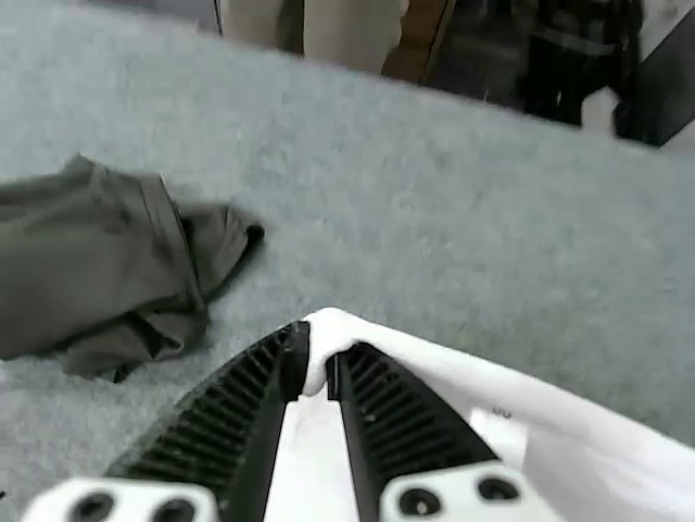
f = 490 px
* **estimated depth of the point at (685, 212):** 0.396 m
* **the point at (335, 281) depth:** 0.352 m
* **the point at (176, 111) camera depth:** 0.413 m
* **depth at the point at (672, 174):** 0.411 m
